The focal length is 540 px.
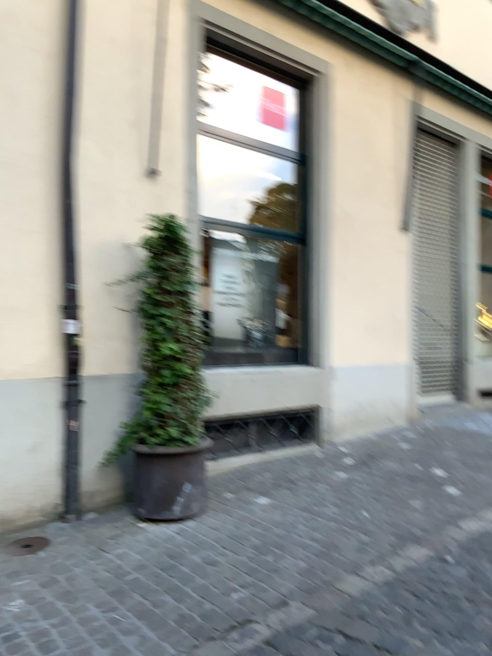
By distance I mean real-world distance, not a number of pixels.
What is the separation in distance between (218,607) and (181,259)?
7.90ft

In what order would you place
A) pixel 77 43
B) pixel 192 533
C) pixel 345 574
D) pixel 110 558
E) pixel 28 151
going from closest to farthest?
pixel 345 574, pixel 110 558, pixel 192 533, pixel 28 151, pixel 77 43

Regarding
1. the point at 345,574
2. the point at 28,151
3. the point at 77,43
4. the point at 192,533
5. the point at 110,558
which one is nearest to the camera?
the point at 345,574

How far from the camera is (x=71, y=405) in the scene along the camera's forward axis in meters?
3.98

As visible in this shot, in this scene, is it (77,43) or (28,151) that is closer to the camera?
(28,151)

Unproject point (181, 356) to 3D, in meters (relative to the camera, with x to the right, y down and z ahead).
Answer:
(-0.47, 0.26, 4.05)

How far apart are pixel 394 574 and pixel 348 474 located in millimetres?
1558

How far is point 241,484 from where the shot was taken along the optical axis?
4254mm

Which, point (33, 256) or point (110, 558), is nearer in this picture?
point (110, 558)

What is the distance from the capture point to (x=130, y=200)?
4.34 m

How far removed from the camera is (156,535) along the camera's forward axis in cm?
342

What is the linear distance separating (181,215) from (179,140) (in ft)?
2.09

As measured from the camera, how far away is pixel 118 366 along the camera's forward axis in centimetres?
422

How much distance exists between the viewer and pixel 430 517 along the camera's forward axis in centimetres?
353

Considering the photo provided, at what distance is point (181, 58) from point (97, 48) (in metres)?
0.80

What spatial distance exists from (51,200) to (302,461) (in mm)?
2953

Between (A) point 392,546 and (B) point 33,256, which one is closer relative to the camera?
(A) point 392,546

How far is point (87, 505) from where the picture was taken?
156 inches

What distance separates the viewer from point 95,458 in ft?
13.2

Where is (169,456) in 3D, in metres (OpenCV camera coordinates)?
(-0.53, 0.94, 3.80)

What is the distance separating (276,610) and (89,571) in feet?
3.58

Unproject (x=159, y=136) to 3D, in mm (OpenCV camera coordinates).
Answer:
(-719, -1546, 4551)

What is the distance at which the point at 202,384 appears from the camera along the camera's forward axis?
4801mm
